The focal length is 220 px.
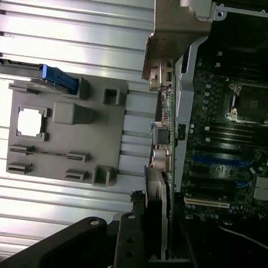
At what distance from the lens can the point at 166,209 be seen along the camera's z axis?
0.12 metres

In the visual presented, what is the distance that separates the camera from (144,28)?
0.42m

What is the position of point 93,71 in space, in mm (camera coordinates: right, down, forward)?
(-77, -121, 431)

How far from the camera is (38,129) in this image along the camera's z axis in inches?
16.49

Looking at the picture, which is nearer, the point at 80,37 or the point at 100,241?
the point at 100,241

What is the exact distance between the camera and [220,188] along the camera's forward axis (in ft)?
1.36

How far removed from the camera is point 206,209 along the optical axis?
417 millimetres

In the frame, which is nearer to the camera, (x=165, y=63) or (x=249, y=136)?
(x=165, y=63)

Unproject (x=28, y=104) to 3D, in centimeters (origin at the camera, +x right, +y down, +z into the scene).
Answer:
(-20.4, -5.8, 43.2)

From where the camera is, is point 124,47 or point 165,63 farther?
point 124,47

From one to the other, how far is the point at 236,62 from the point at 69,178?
382 millimetres

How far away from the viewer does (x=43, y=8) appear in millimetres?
428

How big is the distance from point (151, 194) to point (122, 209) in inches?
13.29

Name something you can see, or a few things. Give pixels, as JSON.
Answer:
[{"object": "gpu", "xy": [162, 145]}]

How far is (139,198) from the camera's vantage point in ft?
0.45

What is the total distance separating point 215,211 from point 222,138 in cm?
14.3

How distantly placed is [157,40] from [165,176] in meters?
0.08

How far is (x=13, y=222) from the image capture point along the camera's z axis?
0.46 m
